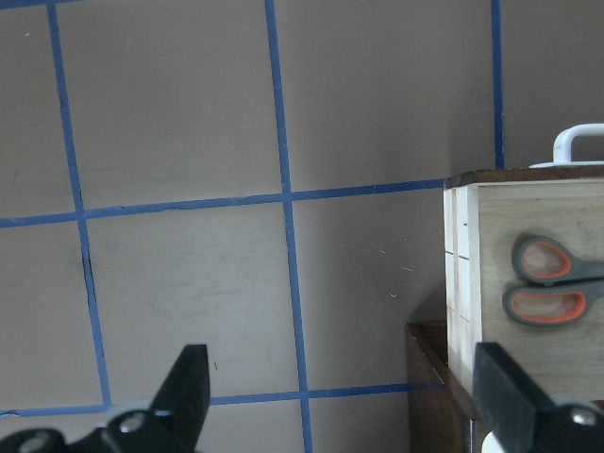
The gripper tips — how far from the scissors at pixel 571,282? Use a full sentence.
From the fingertips, the distance to the scissors at pixel 571,282 comes to 11.5 inches.
